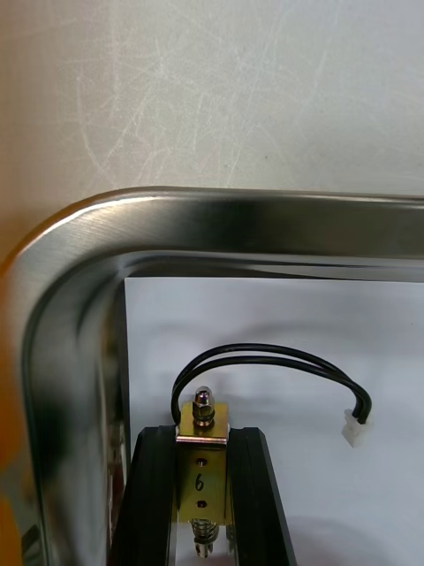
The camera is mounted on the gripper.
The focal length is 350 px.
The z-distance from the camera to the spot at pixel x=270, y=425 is 10.8 cm.
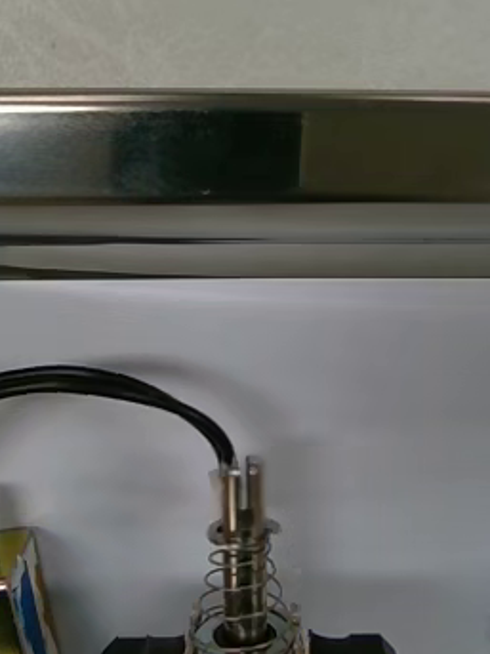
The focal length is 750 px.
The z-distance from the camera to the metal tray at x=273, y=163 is 8.1 cm.
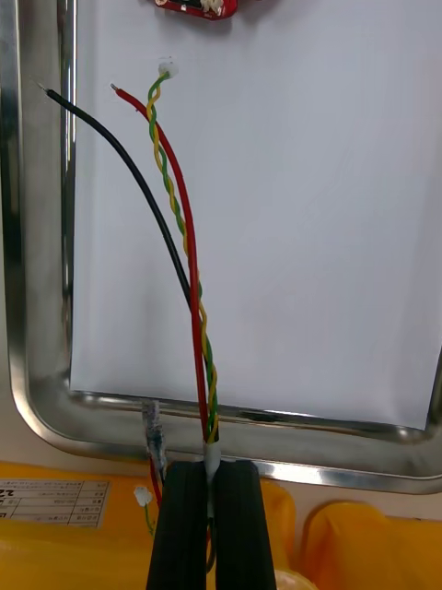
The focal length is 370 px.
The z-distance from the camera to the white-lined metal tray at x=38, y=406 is 19.7 cm.
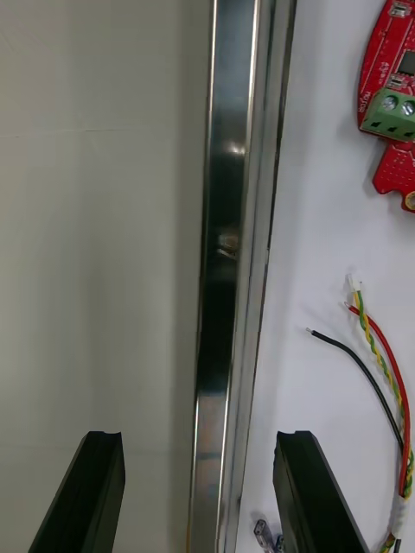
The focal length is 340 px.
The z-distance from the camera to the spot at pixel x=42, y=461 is 15.4 cm.
